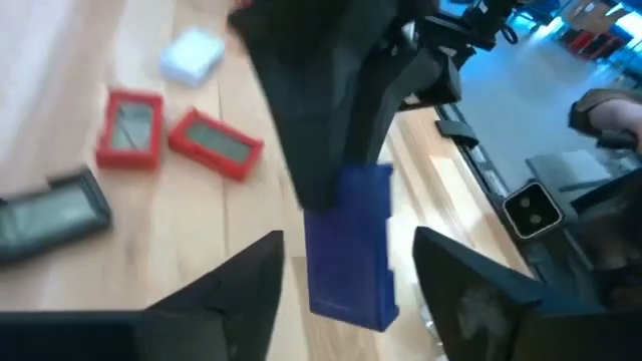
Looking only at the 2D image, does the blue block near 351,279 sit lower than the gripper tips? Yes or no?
Yes

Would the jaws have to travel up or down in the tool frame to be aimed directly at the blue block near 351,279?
Down

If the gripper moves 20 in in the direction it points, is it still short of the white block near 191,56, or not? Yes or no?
No

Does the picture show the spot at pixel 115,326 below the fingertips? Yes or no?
Yes

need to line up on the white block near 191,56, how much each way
Left 5.0 in and up 2.5 in

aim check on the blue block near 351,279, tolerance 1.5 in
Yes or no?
Yes

